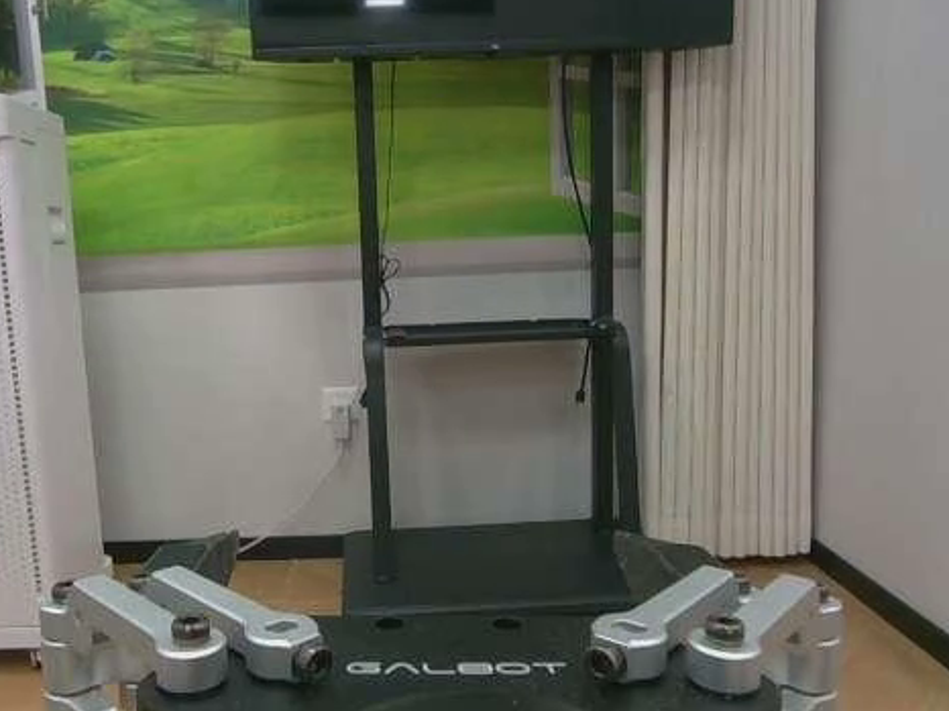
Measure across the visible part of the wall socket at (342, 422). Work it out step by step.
Actual size: about 13.4 cm
Opposite edges: (342, 388), (342, 443)
Apparent size = 443 - 388 = 55 px
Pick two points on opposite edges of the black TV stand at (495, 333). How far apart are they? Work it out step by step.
Actual size: about 55.2 cm
Opposite edges: (364, 335), (625, 332)
Apparent size = sqrt((625 - 364)^2 + (335 - 332)^2) = 261 px
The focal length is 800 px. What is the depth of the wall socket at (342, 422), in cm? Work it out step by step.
Distance from the camera = focal length * actual size / apparent size = 800 * 13.4 / 55 = 194.9 cm
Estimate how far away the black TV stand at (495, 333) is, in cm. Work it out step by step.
Distance from the camera = focal length * actual size / apparent size = 800 * 55.2 / 261 = 169.2 cm
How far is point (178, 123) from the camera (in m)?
1.86
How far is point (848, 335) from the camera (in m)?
1.69
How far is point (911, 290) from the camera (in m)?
1.48
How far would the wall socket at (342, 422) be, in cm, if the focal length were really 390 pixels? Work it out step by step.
Distance from the camera = focal length * actual size / apparent size = 390 * 13.4 / 55 = 95.0 cm
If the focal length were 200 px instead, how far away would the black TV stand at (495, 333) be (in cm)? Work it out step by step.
Distance from the camera = focal length * actual size / apparent size = 200 * 55.2 / 261 = 42.3 cm
